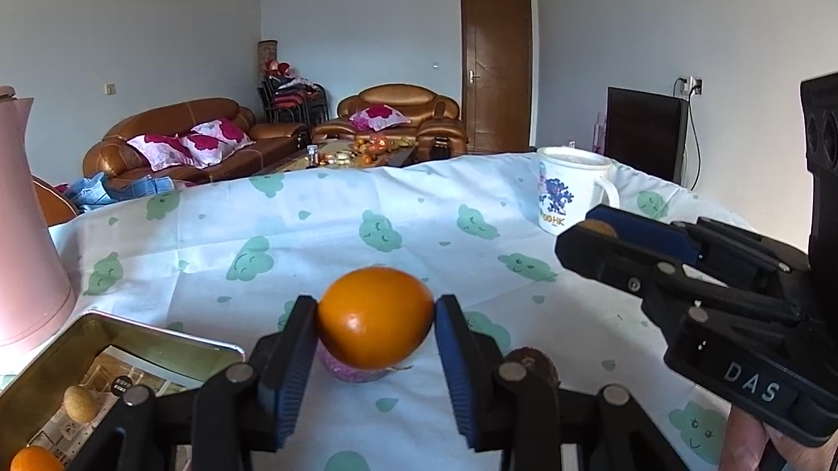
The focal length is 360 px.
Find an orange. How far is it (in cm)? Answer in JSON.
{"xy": [375, 314], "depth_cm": 10.4}
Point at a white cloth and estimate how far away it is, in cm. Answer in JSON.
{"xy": [210, 259], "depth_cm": 34.8}
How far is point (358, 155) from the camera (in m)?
2.128
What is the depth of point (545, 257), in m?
0.351
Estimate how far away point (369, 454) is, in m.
0.159
